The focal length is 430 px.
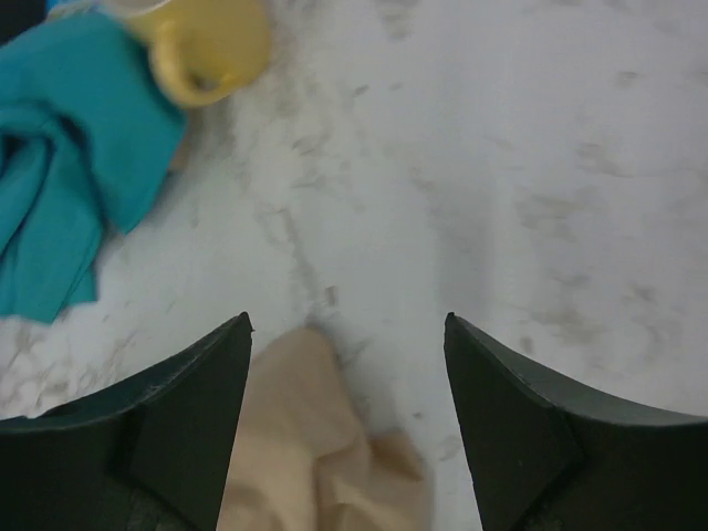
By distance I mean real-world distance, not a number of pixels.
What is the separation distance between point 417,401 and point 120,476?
0.751ft

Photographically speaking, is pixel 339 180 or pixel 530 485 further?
pixel 339 180

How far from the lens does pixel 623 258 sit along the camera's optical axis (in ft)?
0.838

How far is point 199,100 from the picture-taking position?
0.253 m

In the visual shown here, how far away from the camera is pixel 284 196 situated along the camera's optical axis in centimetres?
31.1

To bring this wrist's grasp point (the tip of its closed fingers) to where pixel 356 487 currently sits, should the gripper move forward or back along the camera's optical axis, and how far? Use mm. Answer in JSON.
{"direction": "forward", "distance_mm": 75}

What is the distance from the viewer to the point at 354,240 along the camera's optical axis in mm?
295

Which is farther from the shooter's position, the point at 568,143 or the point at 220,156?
the point at 220,156

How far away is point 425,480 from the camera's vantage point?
26.5cm

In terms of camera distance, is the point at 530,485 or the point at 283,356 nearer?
the point at 530,485

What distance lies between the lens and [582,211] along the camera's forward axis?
0.864ft

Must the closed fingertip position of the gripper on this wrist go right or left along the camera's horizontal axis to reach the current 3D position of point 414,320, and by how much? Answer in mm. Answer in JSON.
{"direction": "right", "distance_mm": 42}

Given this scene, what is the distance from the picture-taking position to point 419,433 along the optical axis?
0.897ft

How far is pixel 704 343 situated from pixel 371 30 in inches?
11.40

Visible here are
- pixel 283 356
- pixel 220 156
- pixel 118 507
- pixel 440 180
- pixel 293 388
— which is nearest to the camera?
pixel 118 507

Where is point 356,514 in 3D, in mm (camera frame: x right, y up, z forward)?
(3, -134, 232)

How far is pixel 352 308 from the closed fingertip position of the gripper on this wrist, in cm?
14.2

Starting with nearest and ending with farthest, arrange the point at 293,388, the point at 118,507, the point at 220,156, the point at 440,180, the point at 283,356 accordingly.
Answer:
the point at 118,507 < the point at 293,388 < the point at 283,356 < the point at 440,180 < the point at 220,156

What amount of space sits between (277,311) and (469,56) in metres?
0.217

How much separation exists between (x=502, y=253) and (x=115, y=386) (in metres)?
0.235

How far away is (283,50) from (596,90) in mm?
218

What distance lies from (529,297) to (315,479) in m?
0.163

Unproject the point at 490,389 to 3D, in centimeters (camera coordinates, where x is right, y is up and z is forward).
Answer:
(3.3, -2.9, 10.2)

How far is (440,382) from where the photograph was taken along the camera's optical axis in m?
0.273

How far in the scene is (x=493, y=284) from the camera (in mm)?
271

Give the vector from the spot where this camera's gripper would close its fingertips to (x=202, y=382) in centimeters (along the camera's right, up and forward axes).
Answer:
(-3.4, -0.7, -4.7)

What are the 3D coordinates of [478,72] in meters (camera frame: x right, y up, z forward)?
(0.084, 0.129, 0.286)
